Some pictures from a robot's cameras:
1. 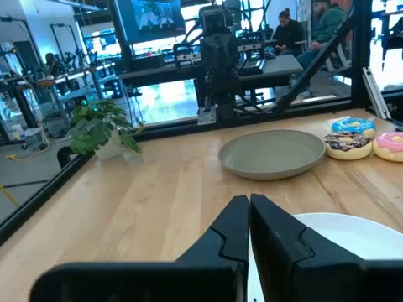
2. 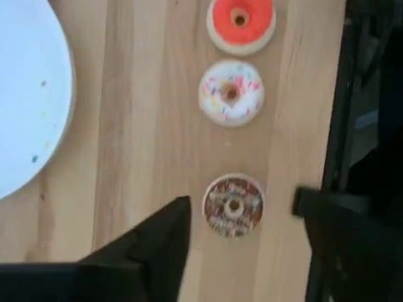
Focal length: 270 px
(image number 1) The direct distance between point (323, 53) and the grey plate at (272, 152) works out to 310 millimetres.
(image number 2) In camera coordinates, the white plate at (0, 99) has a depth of 225 millimetres.
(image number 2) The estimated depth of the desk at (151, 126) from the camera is 223 millimetres.
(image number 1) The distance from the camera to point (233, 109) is 725 millimetres.
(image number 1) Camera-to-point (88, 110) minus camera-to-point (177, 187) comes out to 151 millimetres.
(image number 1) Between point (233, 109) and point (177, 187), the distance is 328 millimetres.
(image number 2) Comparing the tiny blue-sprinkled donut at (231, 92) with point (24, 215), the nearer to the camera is the tiny blue-sprinkled donut at (231, 92).
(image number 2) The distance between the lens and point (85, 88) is 224 millimetres.
